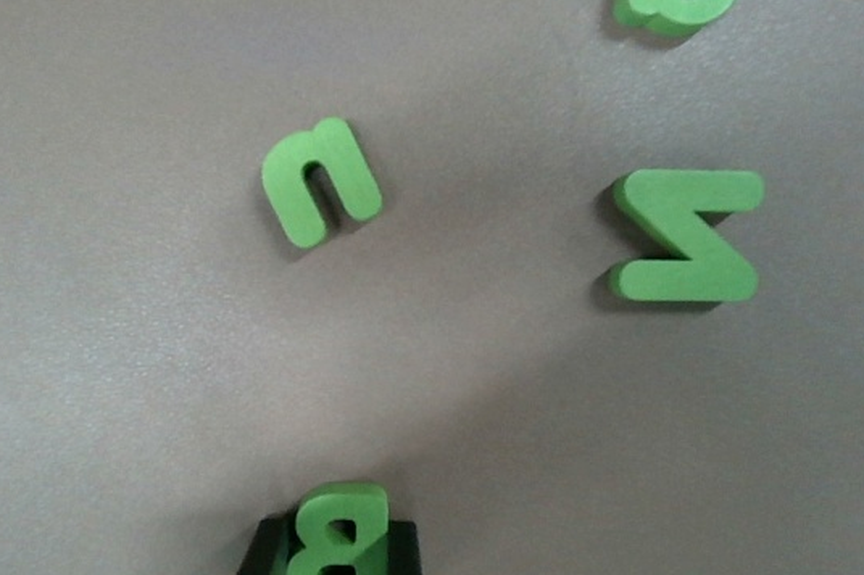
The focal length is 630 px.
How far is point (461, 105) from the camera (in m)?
0.15
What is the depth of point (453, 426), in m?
0.15
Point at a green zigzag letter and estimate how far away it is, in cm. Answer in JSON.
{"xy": [663, 200], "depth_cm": 14.0}
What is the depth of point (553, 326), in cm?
15.1
